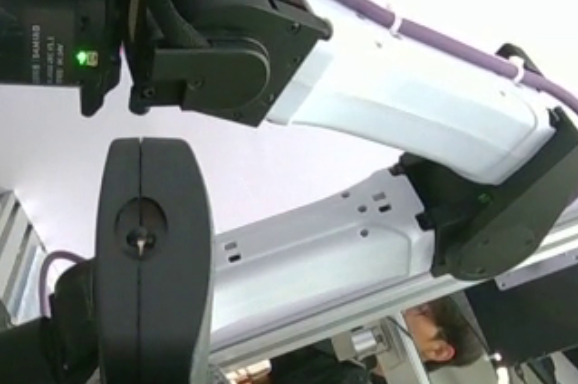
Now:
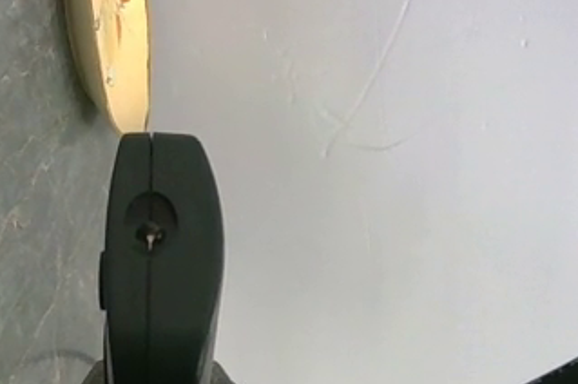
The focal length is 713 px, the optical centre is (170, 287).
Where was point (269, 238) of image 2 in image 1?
[103, 128]
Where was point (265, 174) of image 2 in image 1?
hidden
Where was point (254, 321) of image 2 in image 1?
hidden
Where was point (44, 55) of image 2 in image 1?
out of view
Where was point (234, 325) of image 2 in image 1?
hidden
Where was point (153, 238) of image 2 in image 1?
moved
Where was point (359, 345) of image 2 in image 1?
[225, 198]
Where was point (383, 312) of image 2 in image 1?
[234, 160]
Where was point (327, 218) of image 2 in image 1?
hidden
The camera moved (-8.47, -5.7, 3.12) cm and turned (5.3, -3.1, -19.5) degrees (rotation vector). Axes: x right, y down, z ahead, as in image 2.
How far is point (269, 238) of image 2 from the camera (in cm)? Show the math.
Same point in image 1: (103, 128)
Lens distortion: small
With the camera's turn undone = (103, 128) rotated by (-5.3, 3.1, 19.5) degrees = (187, 189)
Shift in x = 187 − 269 = -82 px
Pixels from centre = 187 − 170 = 17 px
Depth = (focal length × move right − pixels from centre × move ahead) ÷ shift = (713 × (-8.47) − 17 × 3.12) ÷ (-82) = (-6039.11 − 53.04) ÷ (-82) = -6092.15 ÷ (-82) = 74.3 cm
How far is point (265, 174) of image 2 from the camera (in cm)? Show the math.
Same point in image 1: hidden, so can't triangulate
Depth ≈ 71.6 cm
